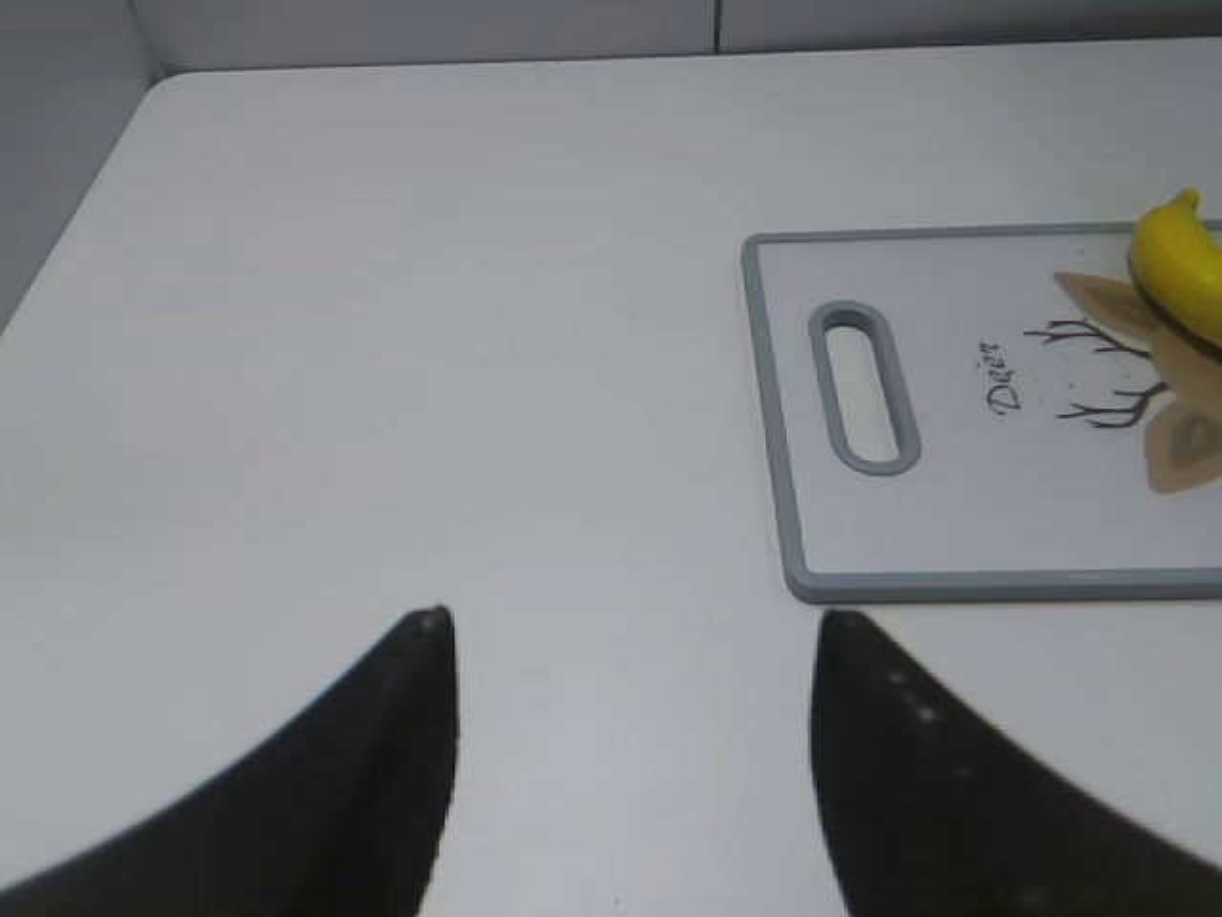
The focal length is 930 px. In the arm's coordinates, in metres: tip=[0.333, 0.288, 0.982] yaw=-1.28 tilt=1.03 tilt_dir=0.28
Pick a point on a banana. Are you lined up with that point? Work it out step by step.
Banana: at (1173, 253)
Going straight down, the gripper lands: below the image
Gap right in the image ≈ 0.265 m
Gap up in the image ≈ 0.301 m
Image right, in the arm's axes = (cos(yaw), sin(yaw)) = (cos(-1.28), sin(-1.28)) = (0.287, -0.958)
Image up, in the arm's axes = (-sin(yaw), cos(yaw)) = (0.958, 0.287)
Move = gap right * image right + gap up * image up = 0.265 * (0.287, -0.958) + 0.301 * (0.958, 0.287) = (0.364, -0.167) m
Target = tip + move = (0.333, 0.288) + (0.364, -0.167) = (0.697, 0.121) m
Length of the move = sqrt(0.364^2 + (-0.167)^2) = 0.400 m
Lined up (within 0.02 m)? 0.400 >= 0.02, so no
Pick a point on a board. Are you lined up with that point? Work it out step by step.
Board: at (1054, 415)
Going straight down, the gripper lands: below the image
Gap right in the image ≈ 0.197 m
Gap up in the image ≈ 0.222 m
Image right, in the arm's axes = (cos(yaw), sin(yaw)) = (cos(-1.28), sin(-1.28)) = (0.287, -0.958)
Image up, in the arm's axes = (-sin(yaw), cos(yaw)) = (0.958, 0.287)
Move = gap right * image right + gap up * image up = 0.197 * (0.287, -0.958) + 0.222 * (0.958, 0.287) = (0.269, -0.125) m
Target = tip + move = (0.333, 0.288) + (0.269, -0.125) = (0.602, 0.163) m
Length of the move = sqrt(0.269^2 + (-0.125)^2) = 0.297 m
Lined up (within 0.02 m)? 0.297 >= 0.02, so no
